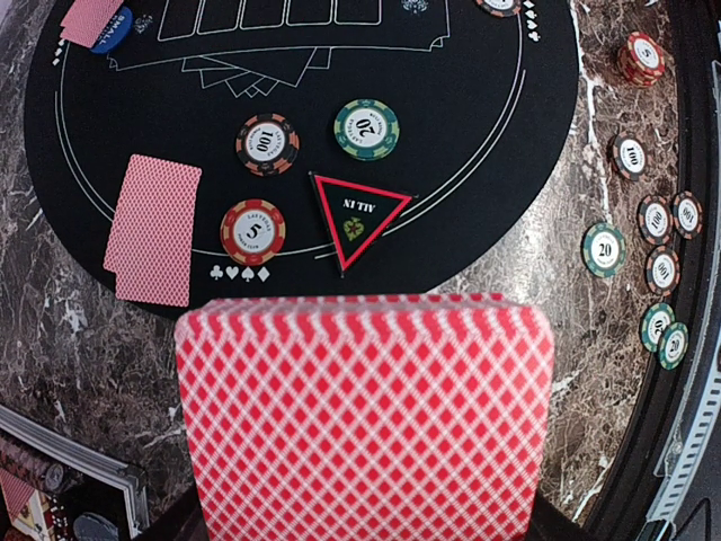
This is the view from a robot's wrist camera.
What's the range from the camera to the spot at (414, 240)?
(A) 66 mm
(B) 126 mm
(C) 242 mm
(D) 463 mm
(C) 242 mm
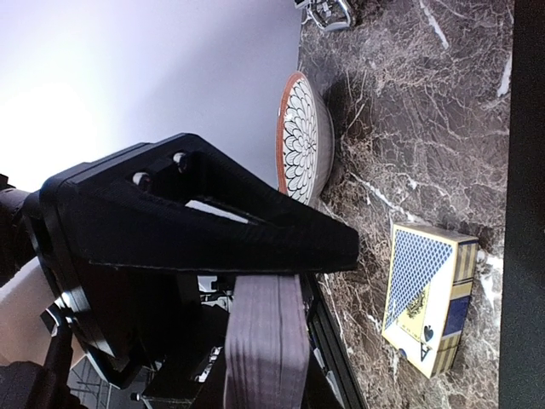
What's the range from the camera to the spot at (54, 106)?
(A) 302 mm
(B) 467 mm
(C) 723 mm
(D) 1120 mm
(B) 467 mm
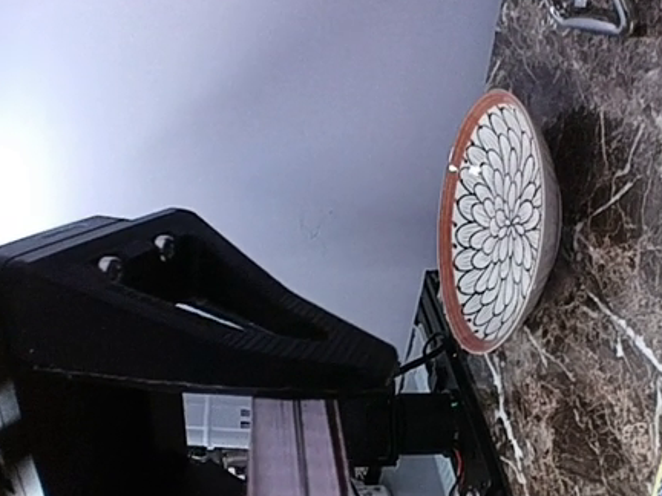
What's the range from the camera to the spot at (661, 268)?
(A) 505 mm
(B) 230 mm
(B) 230 mm
